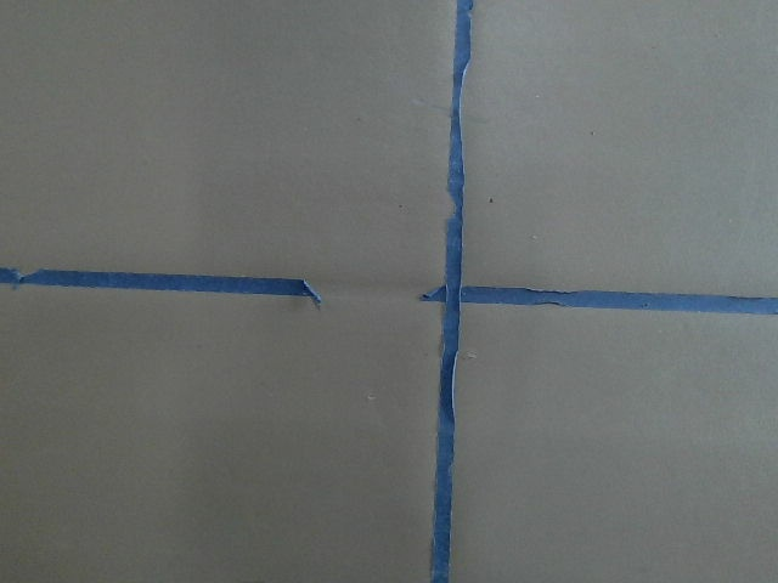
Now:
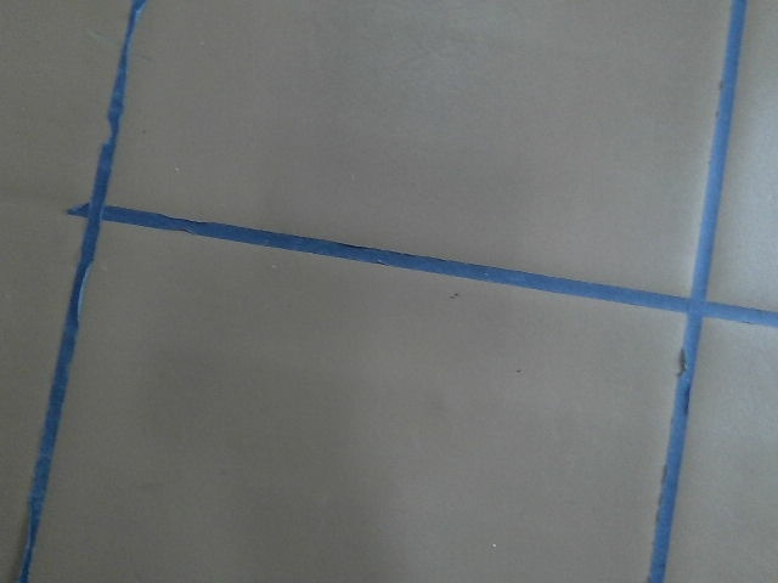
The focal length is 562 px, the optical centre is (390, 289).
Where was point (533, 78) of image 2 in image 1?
out of view
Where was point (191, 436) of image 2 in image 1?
[599, 533]
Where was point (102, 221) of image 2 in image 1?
[462, 304]
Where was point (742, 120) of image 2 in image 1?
out of view
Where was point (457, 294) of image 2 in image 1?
out of view
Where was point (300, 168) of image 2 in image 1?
[671, 218]
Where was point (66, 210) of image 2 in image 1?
[420, 297]
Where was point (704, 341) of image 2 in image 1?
out of view
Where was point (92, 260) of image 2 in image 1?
[458, 348]
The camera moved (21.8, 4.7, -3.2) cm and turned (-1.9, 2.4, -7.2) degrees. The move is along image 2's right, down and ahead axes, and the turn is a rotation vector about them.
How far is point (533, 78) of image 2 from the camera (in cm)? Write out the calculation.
Same point in image 1: out of view, so can't triangulate
Estimated depth ≈ 37.8 cm
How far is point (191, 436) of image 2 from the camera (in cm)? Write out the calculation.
Same point in image 1: (599, 533)
Lens distortion: small
Corrected for the turn = (599, 533) rotated by (1.9, -2.4, 7.2) degrees = (540, 530)
Shift in x = 540 − 191 = 349 px
Pixels from centre = 540 − 390 = 150 px
Depth = (focal length × move right − pixels from centre × move ahead) ÷ shift = (562 × 21.8 − 150 × (-3.2)) ÷ 349 = (12251.6 − (-480)) ÷ 349 = 12731.6 ÷ 349 = 36.5 cm
